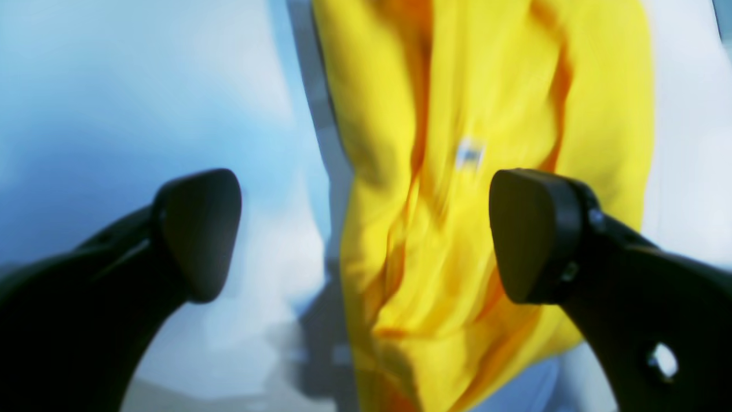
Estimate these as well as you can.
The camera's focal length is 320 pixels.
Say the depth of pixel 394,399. about 15.4 cm
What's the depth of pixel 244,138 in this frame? about 13.4 cm
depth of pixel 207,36 about 12.9 cm
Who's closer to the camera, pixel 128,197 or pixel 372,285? pixel 128,197
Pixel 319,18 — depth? about 14.3 cm
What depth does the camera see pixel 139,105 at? about 11.8 cm
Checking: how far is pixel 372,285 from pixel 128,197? about 10.4 cm
